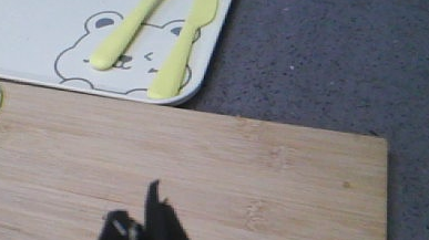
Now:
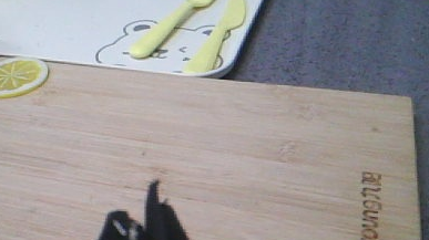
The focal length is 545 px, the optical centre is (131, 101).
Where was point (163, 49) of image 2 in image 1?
[127, 55]
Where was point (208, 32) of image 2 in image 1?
[177, 31]
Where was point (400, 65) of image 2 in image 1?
[379, 79]
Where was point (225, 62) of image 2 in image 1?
[194, 78]
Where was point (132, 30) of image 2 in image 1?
[94, 26]
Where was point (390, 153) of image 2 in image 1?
[361, 219]
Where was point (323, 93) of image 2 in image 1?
[294, 131]
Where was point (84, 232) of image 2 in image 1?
out of view
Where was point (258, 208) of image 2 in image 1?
out of view
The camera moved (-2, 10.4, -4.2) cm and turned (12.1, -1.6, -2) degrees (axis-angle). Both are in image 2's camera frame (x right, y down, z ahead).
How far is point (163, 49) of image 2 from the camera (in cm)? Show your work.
Match in image 1: (127, 55)
Lens distortion: small
With the camera's turn undone = (127, 55) rotated by (-12.1, 1.6, 2) degrees = (142, 171)
Disparity in y = 171 - 49 = 122 px
Pixels from centre = 171 - 101 = 70 px
Depth = (focal length × move down - pixels from centre × move ahead) / disparity = (545 × 10.4 - 70 × (-4.2)) / 122 = (5668 - (-294)) / 122 = 5962 / 122 = 48.9 cm
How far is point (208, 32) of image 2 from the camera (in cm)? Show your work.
Match in image 1: (177, 31)
Lens distortion: small
With the camera's turn undone = (177, 31) rotated by (-12.1, 1.6, 2) degrees = (193, 148)
Disparity in y = 148 - 32 = 116 px
Pixels from centre = 148 - 101 = 47 px
Depth = (focal length × move down - pixels from centre × move ahead) / disparity = (545 × 10.4 - 47 × (-4.2)) / 116 = (5668 - (-197.4)) / 116 = 5865.4 / 116 = 50.6 cm
